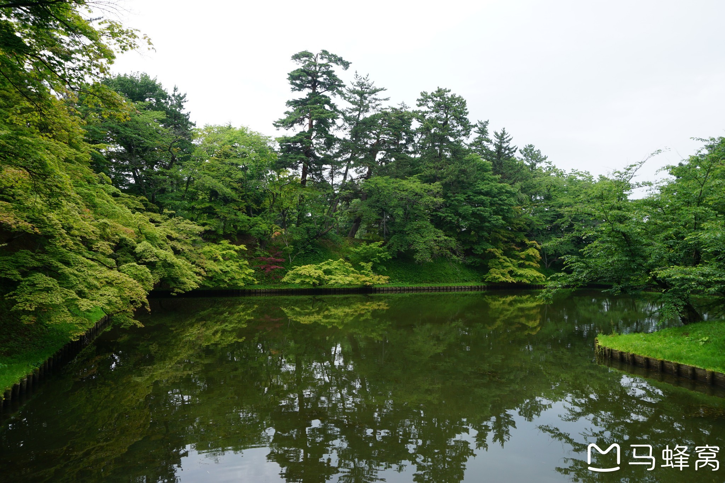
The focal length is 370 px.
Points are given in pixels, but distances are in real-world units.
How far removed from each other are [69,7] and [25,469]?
580 centimetres

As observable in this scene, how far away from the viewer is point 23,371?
6258mm

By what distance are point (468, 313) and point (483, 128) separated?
23995 millimetres

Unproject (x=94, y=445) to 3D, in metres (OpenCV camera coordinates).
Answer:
(-3.40, 2.59, 4.68)

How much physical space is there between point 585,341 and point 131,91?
28.4 metres

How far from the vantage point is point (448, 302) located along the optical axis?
63.5 feet

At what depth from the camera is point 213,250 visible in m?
18.3

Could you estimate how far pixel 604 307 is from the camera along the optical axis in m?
18.1

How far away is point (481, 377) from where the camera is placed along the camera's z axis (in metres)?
7.68

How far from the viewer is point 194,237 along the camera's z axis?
17.1 meters

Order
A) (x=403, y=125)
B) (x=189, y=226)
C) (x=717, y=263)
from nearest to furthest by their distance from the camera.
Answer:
(x=717, y=263) → (x=189, y=226) → (x=403, y=125)

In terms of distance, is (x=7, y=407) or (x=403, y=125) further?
(x=403, y=125)

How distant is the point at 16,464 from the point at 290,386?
3.76 meters

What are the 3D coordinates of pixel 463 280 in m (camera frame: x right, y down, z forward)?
(7.30, 2.85, 26.67)

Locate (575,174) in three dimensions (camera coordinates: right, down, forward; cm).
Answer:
(1810, -569, 3130)

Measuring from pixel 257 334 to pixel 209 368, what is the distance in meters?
3.22

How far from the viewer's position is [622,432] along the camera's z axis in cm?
542

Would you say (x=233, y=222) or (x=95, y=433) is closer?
(x=95, y=433)

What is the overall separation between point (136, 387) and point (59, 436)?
186cm

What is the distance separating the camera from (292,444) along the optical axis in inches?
192

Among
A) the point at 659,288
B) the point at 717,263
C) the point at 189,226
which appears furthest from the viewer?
the point at 189,226

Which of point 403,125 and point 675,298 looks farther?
point 403,125

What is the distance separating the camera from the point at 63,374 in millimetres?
7312
